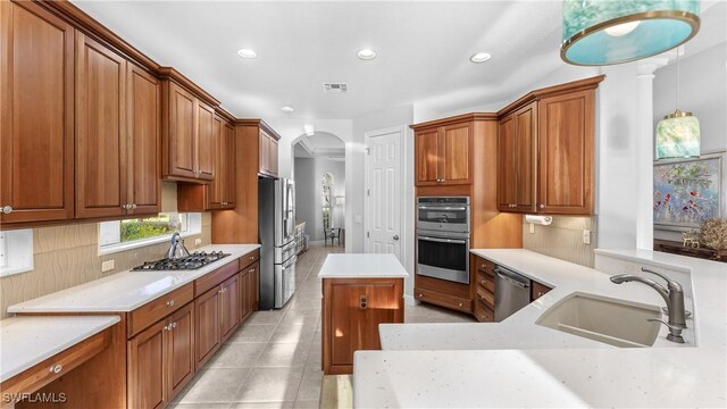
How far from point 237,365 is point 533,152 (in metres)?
3.43

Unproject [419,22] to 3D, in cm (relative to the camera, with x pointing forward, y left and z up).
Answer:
(222, -43, 140)

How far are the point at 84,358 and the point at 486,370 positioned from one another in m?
1.89

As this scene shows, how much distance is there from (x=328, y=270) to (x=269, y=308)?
1941 millimetres

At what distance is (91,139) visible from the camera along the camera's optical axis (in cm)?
175

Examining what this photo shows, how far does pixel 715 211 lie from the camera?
299cm

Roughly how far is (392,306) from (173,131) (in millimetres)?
2387

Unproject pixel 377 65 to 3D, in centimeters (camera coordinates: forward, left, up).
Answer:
(294, -14, 142)

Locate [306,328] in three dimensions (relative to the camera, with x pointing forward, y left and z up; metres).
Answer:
(3.34, 0.67, -1.44)

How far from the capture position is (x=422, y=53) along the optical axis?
2717 millimetres

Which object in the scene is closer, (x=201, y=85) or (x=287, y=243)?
(x=201, y=85)

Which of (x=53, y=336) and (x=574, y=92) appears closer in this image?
(x=53, y=336)

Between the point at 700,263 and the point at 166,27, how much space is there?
4.12m

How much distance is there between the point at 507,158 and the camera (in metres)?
3.30

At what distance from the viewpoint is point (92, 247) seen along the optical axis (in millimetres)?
2090

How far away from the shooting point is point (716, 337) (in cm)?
98

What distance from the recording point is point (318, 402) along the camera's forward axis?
83.5 inches

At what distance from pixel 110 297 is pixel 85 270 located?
1.63 ft

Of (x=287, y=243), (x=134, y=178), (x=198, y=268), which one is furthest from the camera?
(x=287, y=243)

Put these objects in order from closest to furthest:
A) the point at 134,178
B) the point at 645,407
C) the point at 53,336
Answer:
1. the point at 645,407
2. the point at 53,336
3. the point at 134,178

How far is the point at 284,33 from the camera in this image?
2.36 m

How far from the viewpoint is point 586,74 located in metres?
2.66

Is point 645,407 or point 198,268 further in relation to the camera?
point 198,268
